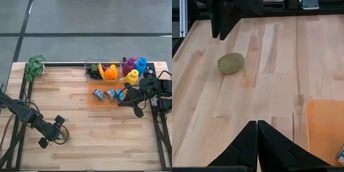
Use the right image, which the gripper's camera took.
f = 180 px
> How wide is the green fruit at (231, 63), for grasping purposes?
about 5.2 cm
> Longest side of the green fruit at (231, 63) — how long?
about 7.8 cm
